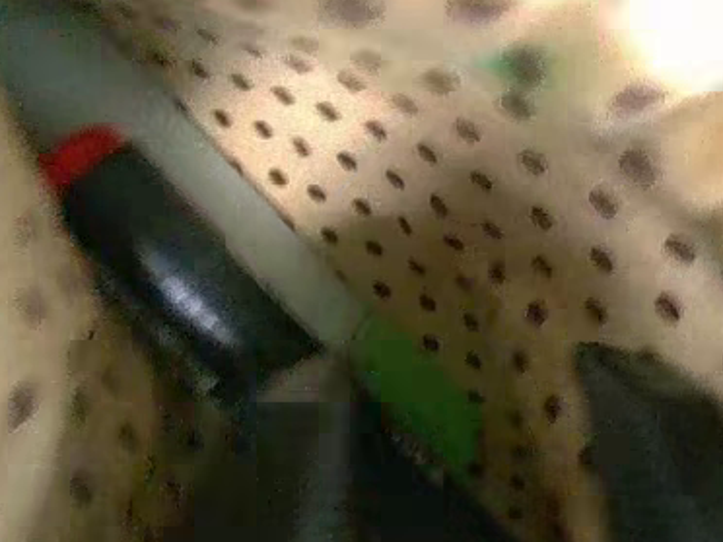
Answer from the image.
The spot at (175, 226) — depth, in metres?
About 0.107 metres from the camera.
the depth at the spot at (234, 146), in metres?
About 0.123 metres.
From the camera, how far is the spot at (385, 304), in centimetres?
The spot at (385, 304) sits about 12.5 centimetres away.
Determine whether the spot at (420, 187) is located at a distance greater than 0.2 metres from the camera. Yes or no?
No.
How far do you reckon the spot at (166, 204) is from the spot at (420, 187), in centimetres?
~3.7 centimetres
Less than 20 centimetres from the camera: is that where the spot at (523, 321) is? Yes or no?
Yes.
